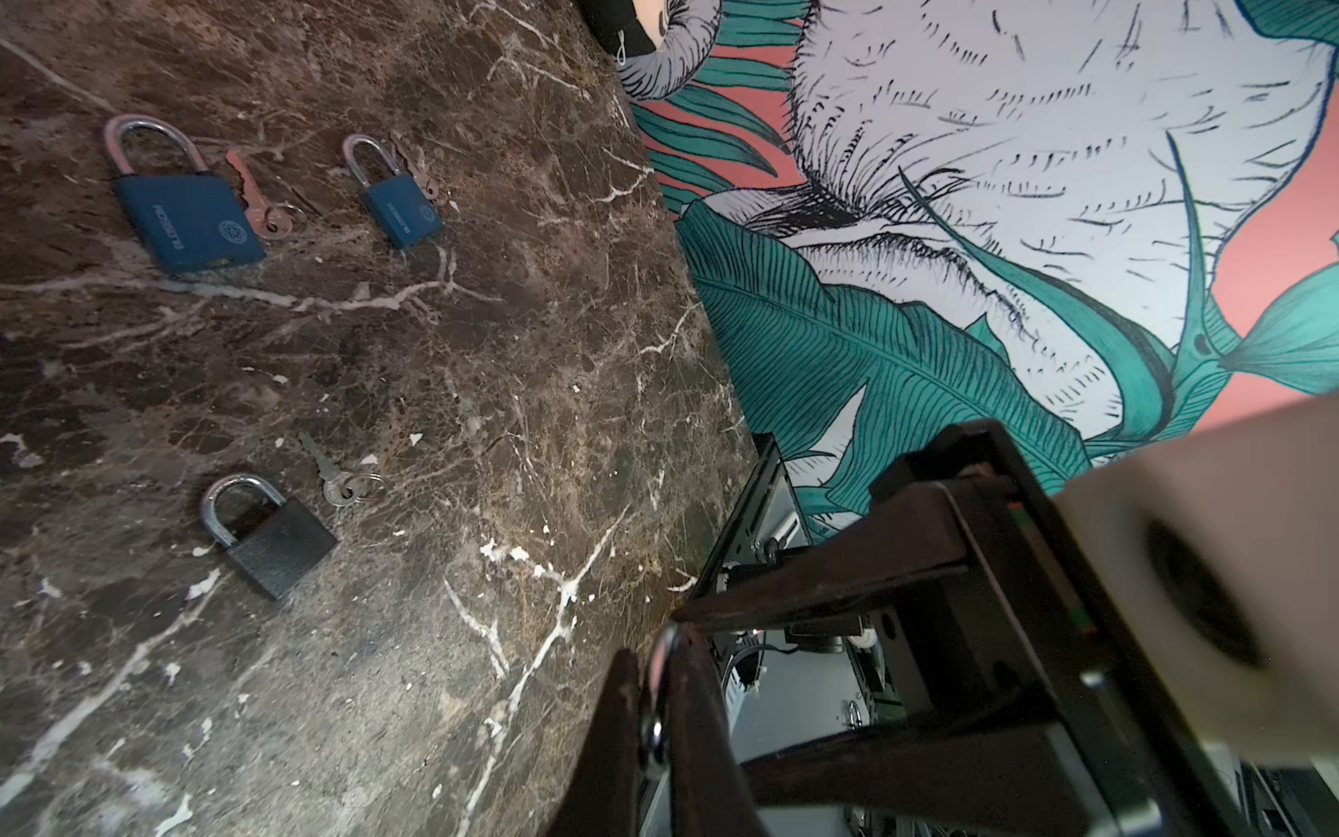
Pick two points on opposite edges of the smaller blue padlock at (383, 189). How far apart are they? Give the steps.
Actual span ≈ 3.3 cm
Edge pixels: (363, 204), (406, 173)
Apparent span = √((406 − 363)² + (204 − 173)²) = 53 px
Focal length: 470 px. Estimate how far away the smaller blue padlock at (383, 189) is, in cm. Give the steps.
Depth = focal length × actual span / apparent span = 470 × 3.3 / 53 = 29.3 cm
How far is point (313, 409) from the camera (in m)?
0.237
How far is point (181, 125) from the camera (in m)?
0.217
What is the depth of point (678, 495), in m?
0.501
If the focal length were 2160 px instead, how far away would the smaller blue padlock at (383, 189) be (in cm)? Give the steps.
Depth = focal length × actual span / apparent span = 2160 × 3.3 / 53 = 134.5 cm
